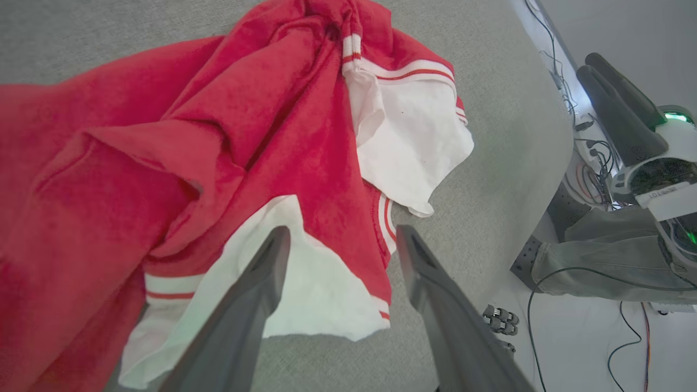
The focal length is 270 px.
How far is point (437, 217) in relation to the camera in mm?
248

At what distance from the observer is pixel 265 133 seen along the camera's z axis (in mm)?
164

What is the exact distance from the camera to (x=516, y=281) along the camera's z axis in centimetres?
78.8

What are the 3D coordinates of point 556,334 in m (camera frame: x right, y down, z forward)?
(0.668, 0.465, 0.820)

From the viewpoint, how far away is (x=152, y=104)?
0.145m

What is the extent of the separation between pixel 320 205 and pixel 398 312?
4.43 inches

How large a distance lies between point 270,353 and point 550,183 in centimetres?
43.0

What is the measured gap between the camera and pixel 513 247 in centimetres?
31.7

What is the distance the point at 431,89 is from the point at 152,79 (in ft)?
0.605

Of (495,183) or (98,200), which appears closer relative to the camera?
(98,200)

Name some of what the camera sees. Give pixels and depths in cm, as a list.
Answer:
- garment (245, 120): 14.7 cm

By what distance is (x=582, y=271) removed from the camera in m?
0.654

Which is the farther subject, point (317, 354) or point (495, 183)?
point (495, 183)

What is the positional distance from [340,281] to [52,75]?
0.665 feet

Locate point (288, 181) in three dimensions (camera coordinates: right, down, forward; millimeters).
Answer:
(-37, -5, 169)

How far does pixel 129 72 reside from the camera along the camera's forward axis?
138mm

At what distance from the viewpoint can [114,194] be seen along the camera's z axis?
118mm
